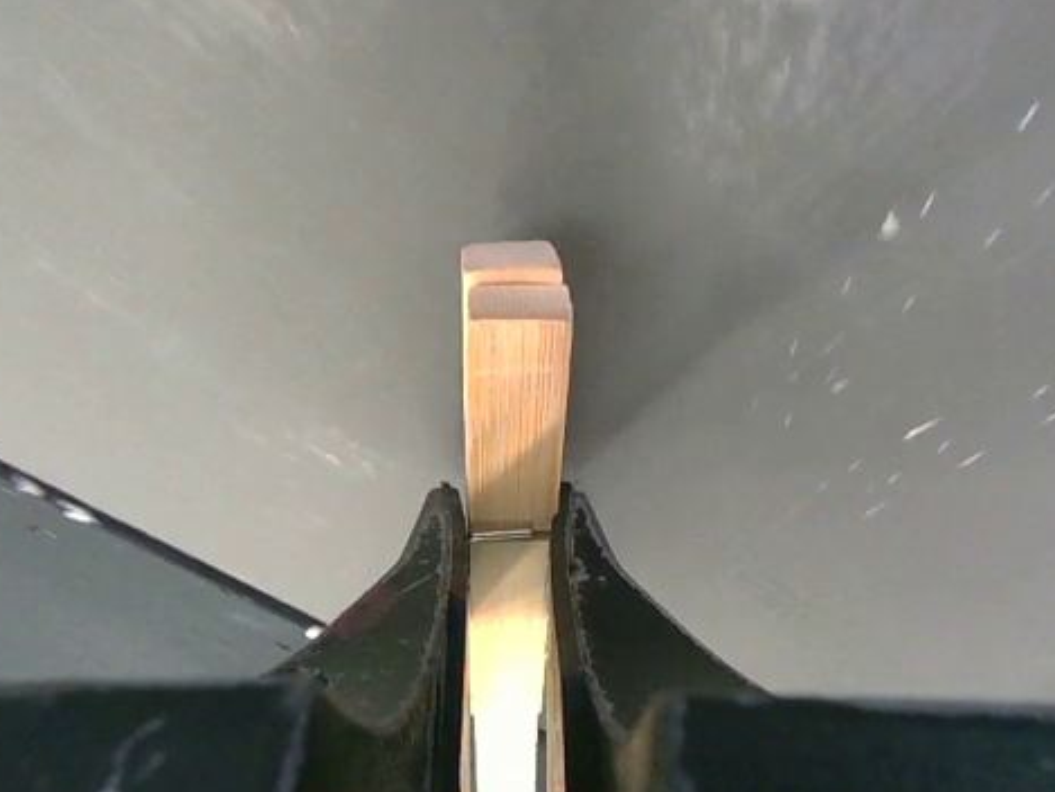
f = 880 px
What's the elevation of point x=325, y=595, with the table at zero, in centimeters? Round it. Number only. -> 0
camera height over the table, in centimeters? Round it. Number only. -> 12
